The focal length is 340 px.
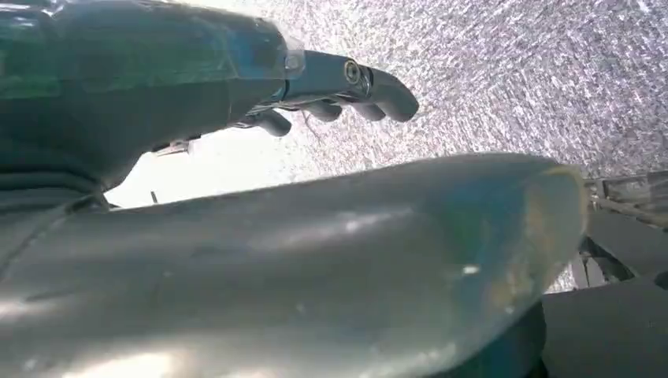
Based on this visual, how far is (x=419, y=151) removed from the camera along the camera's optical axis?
0.453 meters

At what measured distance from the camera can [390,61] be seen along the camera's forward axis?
473 millimetres

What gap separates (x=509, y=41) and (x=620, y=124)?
0.436ft

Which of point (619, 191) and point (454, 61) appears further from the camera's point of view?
point (454, 61)

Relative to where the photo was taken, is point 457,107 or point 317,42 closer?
point 457,107

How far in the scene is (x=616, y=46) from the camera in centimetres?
28.3

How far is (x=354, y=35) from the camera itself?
0.520 meters

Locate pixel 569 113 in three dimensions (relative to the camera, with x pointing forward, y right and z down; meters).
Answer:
(0.315, 0.216, -0.073)

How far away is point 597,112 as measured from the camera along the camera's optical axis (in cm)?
29.8

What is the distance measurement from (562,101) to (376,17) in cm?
28.2

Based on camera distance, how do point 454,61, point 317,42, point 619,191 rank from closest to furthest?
point 619,191
point 454,61
point 317,42

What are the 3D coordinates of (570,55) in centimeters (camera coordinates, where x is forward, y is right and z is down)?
(30.9, 21.4, -12.5)

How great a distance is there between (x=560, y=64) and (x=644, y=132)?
9.2cm

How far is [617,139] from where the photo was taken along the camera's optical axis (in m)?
0.289

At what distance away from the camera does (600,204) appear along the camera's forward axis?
0.292 metres

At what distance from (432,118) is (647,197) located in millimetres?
228

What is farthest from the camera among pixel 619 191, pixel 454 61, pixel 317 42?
pixel 317 42

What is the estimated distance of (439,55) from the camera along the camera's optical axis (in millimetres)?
412

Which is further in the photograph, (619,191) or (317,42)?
(317,42)

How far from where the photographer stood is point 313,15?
0.589m

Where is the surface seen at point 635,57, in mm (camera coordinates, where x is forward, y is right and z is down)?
(275, 243, -110)

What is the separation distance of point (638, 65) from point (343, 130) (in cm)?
37.7

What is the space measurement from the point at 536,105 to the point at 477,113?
0.203 ft
